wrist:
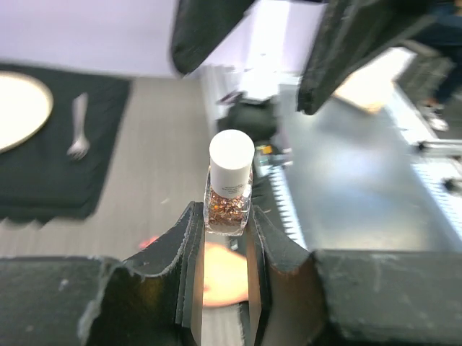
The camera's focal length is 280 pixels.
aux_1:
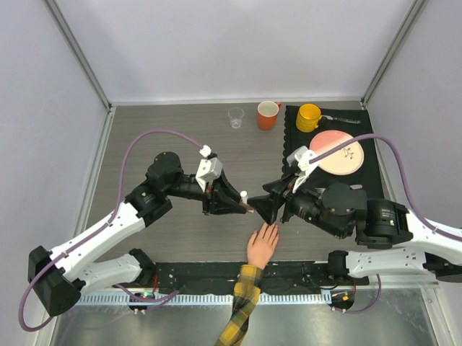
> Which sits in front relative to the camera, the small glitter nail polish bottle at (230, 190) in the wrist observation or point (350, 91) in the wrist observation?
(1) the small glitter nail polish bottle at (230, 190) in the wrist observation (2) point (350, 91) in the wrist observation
(1) the small glitter nail polish bottle at (230, 190) in the wrist observation
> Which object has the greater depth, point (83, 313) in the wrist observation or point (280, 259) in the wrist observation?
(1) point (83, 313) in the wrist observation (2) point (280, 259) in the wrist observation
(2) point (280, 259) in the wrist observation
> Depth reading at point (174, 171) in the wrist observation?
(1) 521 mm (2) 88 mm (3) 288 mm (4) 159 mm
(1) 521 mm
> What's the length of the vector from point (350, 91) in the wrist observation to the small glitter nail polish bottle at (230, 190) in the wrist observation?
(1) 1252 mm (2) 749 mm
(2) 749 mm
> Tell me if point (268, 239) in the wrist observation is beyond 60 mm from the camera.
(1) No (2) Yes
(2) Yes
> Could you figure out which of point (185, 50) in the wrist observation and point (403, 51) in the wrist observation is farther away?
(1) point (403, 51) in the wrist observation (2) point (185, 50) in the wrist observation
(1) point (403, 51) in the wrist observation
